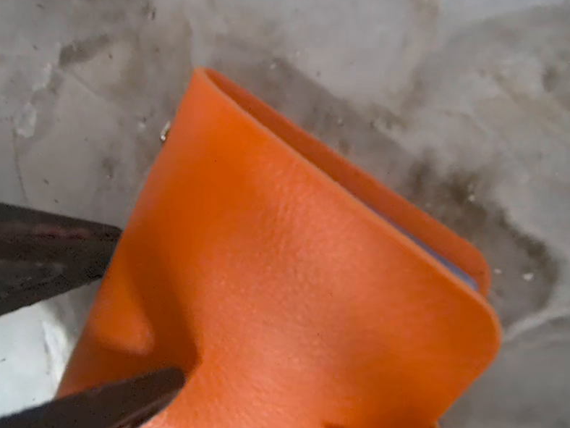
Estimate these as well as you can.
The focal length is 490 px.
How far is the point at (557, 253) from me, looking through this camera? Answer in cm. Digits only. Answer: 8.8
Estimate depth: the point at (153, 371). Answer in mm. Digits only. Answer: 98
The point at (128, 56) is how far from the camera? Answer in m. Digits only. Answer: 0.115
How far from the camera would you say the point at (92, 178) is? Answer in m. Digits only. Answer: 0.123
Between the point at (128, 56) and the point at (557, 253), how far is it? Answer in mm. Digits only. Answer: 98
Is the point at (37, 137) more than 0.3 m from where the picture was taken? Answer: no
